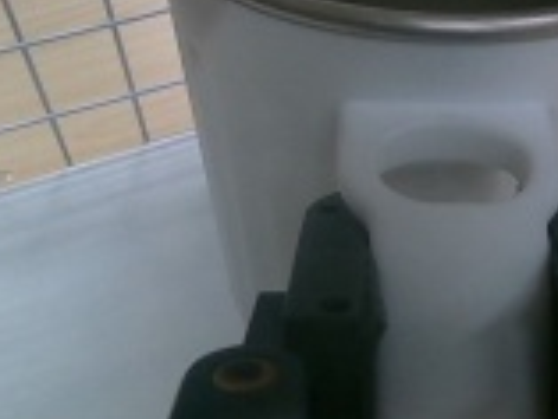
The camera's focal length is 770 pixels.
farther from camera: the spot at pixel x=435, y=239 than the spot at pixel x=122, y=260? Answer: no
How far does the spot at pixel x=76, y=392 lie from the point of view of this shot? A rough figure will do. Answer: 0.19m or so.
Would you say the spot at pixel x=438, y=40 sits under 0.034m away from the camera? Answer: no
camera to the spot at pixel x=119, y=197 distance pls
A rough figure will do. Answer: Somewhere near 0.24m.
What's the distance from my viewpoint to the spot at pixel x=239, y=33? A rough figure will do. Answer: The spot at pixel x=239, y=33 sits about 0.10m away.
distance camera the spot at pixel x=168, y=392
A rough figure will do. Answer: 0.19m from the camera.
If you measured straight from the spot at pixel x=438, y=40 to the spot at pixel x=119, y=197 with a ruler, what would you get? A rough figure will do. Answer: Around 0.17m, point to point.
